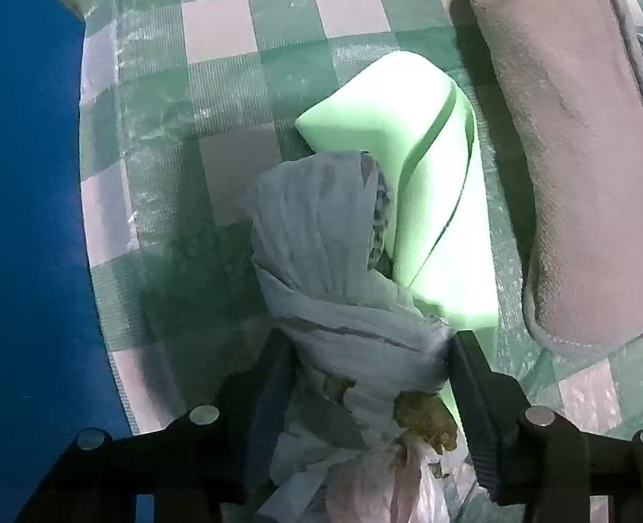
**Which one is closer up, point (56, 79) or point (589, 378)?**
point (56, 79)

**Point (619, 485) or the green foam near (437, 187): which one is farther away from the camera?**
green foam near (437, 187)

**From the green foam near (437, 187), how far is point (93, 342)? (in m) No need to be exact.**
0.14

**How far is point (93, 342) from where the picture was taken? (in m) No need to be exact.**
0.13

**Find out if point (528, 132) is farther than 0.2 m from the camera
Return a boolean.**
False

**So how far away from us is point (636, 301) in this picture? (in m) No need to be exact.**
0.13

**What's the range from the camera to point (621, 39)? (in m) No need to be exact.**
0.11

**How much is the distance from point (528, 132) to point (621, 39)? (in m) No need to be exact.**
0.07

